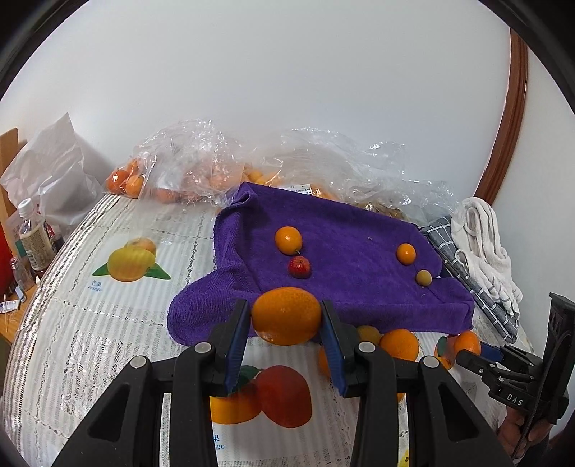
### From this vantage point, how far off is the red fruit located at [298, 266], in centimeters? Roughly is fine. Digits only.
23

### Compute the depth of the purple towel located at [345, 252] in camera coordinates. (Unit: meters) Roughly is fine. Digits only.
0.30

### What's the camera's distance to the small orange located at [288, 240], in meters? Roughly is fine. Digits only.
0.25

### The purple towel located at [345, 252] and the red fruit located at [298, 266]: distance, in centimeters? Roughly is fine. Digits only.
10

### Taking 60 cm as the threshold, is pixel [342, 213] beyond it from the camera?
no

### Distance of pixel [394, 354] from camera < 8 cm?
no

